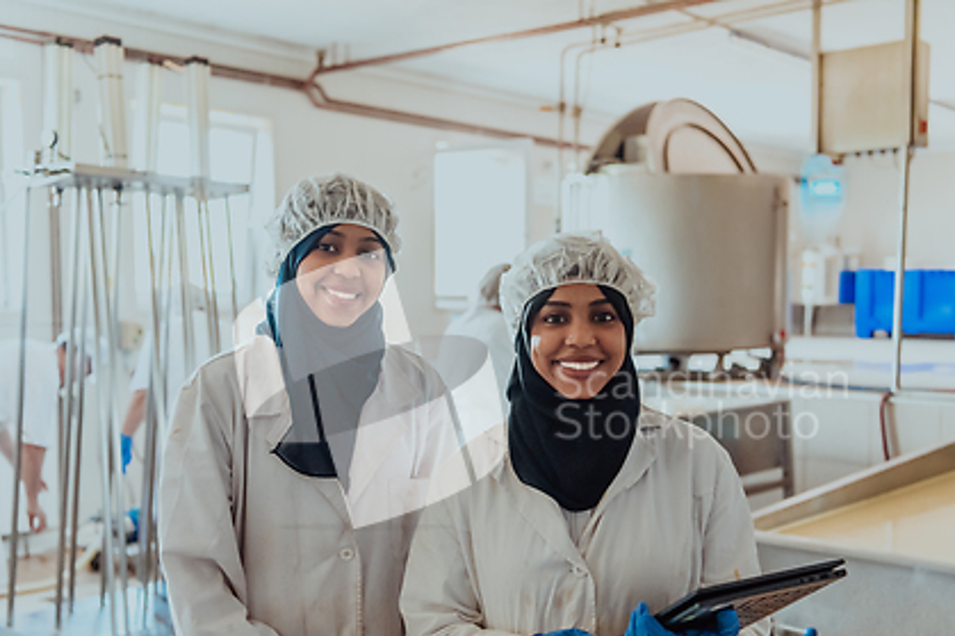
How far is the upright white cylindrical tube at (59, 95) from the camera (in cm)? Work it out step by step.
Endpoints: (59, 43), (56, 161)
Actual size ≈ 26.9 cm
Size in the image = √((59 - 56)² + (161 - 43)²) = 118 px
Focal length ≈ 940 px
Depth = focal length × actual size / size in the image = 940 × 26.9 / 118 = 214.3 cm
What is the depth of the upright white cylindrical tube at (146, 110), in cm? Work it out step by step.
Endpoints: (150, 63), (144, 170)
Actual size ≈ 25.6 cm
Size in the image = √((150 - 144)² + (170 - 63)²) = 107 px
Depth = focal length × actual size / size in the image = 940 × 25.6 / 107 = 224.9 cm
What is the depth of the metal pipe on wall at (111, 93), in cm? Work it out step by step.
Endpoints: (108, 36), (113, 166)
Actual size ≈ 30.4 cm
Size in the image = √((113 - 108)² + (166 - 36)²) = 130 px
Depth = focal length × actual size / size in the image = 940 × 30.4 / 130 = 219.8 cm
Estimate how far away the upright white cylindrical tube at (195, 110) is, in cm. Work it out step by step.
Endpoints: (197, 56), (197, 176)
Actual size ≈ 28.1 cm
Size in the image = 176 - 56 = 120 px
Depth = focal length × actual size / size in the image = 940 × 28.1 / 120 = 220.1 cm
